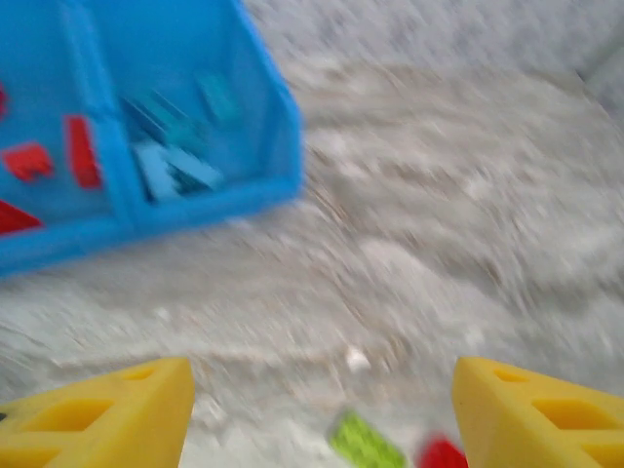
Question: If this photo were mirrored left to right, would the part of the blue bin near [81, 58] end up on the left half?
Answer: no

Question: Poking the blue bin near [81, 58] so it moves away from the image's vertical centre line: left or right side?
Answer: right

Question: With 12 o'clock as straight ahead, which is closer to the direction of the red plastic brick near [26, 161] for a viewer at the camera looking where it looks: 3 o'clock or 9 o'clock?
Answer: 9 o'clock

